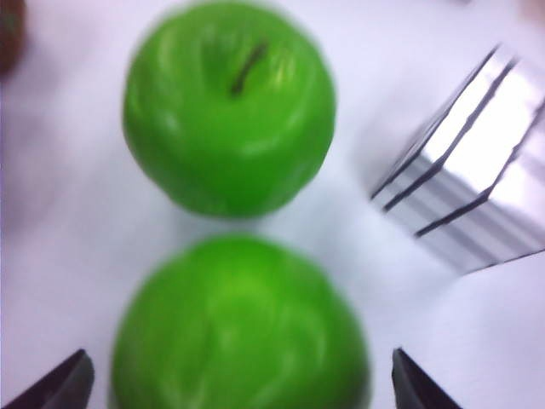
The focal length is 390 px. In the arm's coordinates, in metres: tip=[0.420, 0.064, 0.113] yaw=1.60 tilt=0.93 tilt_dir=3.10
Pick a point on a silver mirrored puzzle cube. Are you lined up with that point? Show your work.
Silver mirrored puzzle cube: at (464, 187)
Going straight down, the gripper lands at: (240, 355)
Gap right in the picture ≈ 0.076 m
Gap up in the picture ≈ 0.057 m
Picture right, in the arm's axes = (cos(yaw), sin(yaw)) = (cos(1.60), sin(1.60)) = (-0.029, 1.000)
Picture up, in the arm's axes = (-sin(yaw), cos(yaw)) = (-1.000, -0.029)
Move = gap right × picture right + gap up × picture up = 0.076 × (-0.029, 1.000) + 0.057 × (-1.000, -0.029) = (-0.059, 0.074) m
New position = tip + move = (0.420, 0.064) + (-0.059, 0.074) = (0.361, 0.138) m
Length of the move = √((-0.059)² + 0.074²) = 0.095 m
Lined up (within 0.02 m)? 0.095 ≥ 0.02, so no
